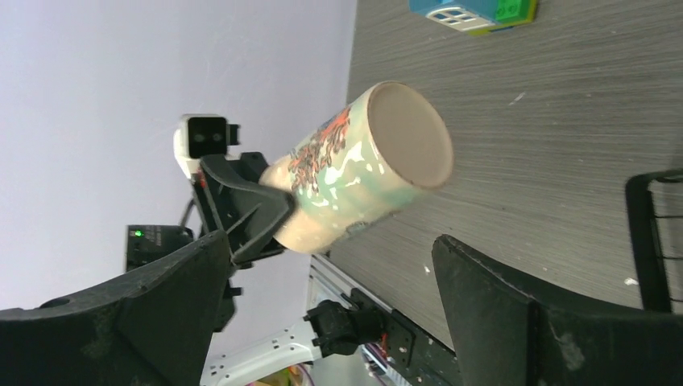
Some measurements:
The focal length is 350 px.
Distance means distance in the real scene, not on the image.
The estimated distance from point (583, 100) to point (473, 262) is 37.6 cm.
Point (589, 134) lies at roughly 37.1 cm from the camera.
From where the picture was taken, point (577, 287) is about 38.0 cm away.
